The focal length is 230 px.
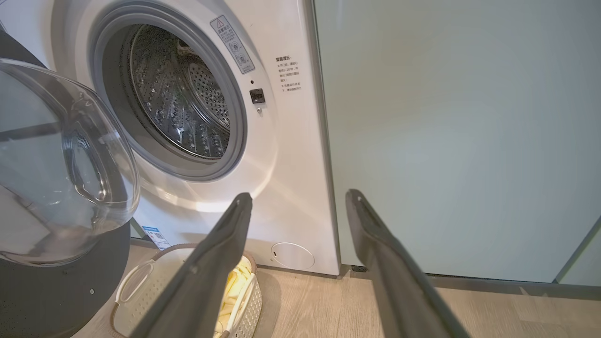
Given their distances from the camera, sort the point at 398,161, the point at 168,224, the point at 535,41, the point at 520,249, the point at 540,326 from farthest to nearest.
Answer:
the point at 168,224 → the point at 540,326 → the point at 520,249 → the point at 398,161 → the point at 535,41

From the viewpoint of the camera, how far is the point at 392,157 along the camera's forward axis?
350 millimetres

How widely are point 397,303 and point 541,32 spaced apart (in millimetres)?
338

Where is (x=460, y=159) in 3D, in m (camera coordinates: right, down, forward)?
(0.231, -0.015, 0.327)

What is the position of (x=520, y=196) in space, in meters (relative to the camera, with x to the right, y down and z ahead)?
(0.335, 0.040, 0.338)

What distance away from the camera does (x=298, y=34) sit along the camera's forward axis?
11.12 inches

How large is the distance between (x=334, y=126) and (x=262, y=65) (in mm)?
137

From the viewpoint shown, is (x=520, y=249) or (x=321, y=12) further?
(x=520, y=249)

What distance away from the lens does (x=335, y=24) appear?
26.8 centimetres

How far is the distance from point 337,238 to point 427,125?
0.298m

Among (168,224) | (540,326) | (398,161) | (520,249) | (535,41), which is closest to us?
(535,41)

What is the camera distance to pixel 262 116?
1.251 ft

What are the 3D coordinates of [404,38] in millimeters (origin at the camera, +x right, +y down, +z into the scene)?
(121, -152, 260)

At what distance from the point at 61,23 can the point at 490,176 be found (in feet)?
2.409

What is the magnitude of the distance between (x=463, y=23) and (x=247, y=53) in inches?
10.51

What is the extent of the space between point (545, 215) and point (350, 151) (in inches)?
12.87

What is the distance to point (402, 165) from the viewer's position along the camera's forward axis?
354 mm

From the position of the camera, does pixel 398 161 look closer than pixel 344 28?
No

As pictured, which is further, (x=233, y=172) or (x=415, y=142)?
(x=233, y=172)

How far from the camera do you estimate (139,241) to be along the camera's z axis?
2.781 feet

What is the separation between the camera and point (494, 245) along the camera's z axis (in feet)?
1.323

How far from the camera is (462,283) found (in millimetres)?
531

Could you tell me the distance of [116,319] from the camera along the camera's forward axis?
0.451 metres
